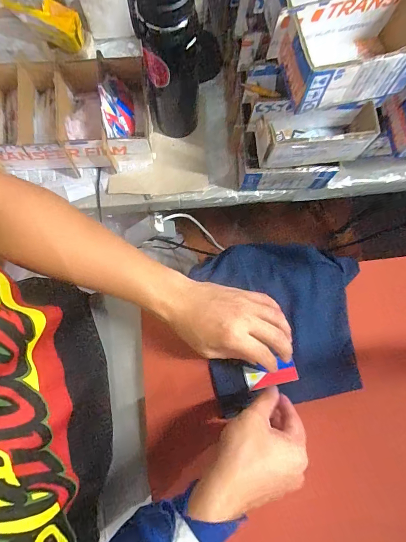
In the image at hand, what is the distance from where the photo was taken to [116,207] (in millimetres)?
605

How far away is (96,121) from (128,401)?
0.48 meters

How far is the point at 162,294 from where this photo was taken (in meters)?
0.35

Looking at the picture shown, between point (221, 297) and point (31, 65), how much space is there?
53.8 centimetres

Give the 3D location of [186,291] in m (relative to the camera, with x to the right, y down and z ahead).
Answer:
(-0.019, 0.023, 0.365)

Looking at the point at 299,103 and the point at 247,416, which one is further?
the point at 299,103

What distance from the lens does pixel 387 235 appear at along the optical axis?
828mm

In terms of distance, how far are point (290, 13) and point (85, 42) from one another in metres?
0.45

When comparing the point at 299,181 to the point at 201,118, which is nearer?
the point at 299,181

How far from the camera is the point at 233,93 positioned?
2.007 feet

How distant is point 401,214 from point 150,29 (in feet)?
2.26

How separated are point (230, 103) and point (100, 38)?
0.30 meters

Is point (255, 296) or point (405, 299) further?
point (405, 299)

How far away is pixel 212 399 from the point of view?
41.0 centimetres

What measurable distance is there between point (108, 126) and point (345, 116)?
374 mm

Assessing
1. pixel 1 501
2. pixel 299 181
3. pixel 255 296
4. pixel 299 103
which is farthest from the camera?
pixel 299 181

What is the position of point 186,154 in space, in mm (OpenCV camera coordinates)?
(-31, -219, 620)

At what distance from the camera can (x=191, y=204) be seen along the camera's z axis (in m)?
0.61

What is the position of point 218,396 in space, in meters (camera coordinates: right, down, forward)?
(0.019, 0.157, 0.411)

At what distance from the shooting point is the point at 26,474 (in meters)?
0.22

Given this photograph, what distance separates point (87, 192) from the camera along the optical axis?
0.60 meters

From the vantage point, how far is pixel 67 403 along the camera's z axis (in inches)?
11.04

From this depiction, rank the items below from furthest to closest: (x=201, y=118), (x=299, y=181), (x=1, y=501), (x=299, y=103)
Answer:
1. (x=201, y=118)
2. (x=299, y=181)
3. (x=299, y=103)
4. (x=1, y=501)
